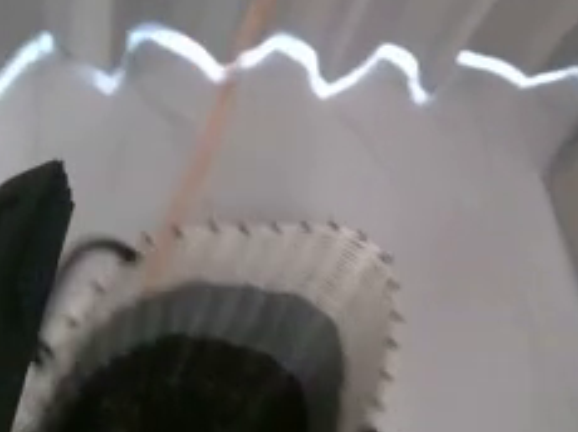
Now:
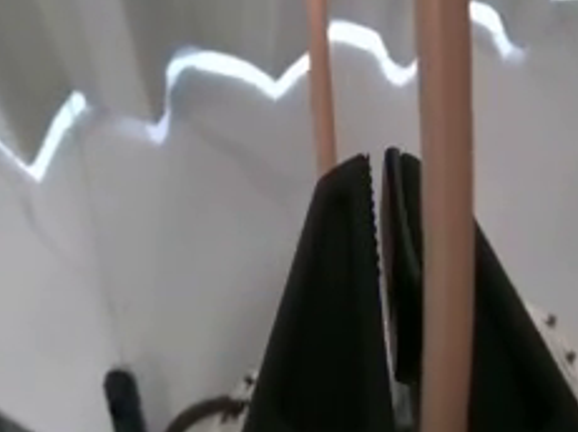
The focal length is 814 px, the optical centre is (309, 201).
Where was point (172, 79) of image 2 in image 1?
[132, 44]
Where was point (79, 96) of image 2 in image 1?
[48, 37]
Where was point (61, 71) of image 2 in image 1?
[40, 12]
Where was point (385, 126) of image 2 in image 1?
[301, 130]
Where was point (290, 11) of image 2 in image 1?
[244, 13]
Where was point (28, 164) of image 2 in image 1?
out of view
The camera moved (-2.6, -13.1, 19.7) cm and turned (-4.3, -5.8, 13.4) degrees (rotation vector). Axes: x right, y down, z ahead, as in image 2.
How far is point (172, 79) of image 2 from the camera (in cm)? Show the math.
Same point in image 1: (132, 44)
Lens distortion: small
Without the rotation = (132, 44) rotated by (4.3, 5.8, -13.4) degrees = (176, 20)
Disparity in y = 20 - 79 = -59 px
Pixels from centre = 20 - 201 = -181 px
Depth = (focal length * move down - pixels from centre * move ahead) / disparity = (814 * (-13.1) - (-181) * 19.7) / (-59) = (-10663.4 - (-3565.7)) / (-59) = -7097.7 / (-59) = 120.3 cm
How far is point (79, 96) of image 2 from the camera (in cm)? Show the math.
Same point in image 1: (48, 37)
Lens distortion: small
Without the rotation = (48, 37) rotated by (4.3, 5.8, -13.4) degrees = (95, 34)
Disparity in y = 34 - 96 = -62 px
Pixels from centre = 34 - 201 = -167 px
Depth = (focal length * move down - pixels from centre * move ahead) / disparity = (814 * (-13.1) - (-167) * 19.7) / (-62) = (-10663.4 - (-3289.9)) / (-62) = -7373.5 / (-62) = 118.9 cm
